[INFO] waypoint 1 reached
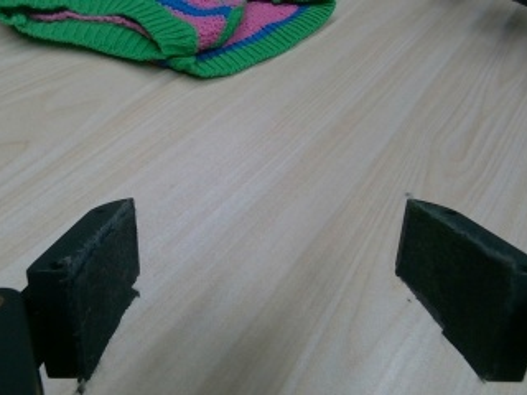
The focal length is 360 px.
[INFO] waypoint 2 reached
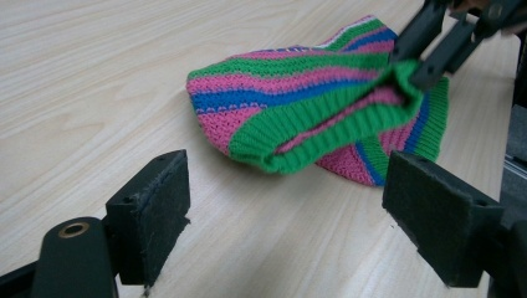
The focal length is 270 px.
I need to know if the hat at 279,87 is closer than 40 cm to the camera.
Yes.
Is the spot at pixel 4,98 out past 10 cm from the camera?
Yes.
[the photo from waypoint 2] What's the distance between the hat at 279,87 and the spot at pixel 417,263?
Around 13 cm.
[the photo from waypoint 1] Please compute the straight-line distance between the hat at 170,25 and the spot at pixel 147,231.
Around 13 cm.
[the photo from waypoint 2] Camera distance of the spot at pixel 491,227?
Around 6 cm.
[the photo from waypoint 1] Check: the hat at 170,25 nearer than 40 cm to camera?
Yes.
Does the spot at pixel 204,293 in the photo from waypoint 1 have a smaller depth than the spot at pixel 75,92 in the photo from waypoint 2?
Yes.
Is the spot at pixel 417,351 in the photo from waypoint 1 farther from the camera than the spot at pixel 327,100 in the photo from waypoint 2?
No.
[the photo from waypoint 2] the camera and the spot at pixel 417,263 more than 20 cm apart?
No.
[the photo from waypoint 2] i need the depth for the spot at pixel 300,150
Around 15 cm.
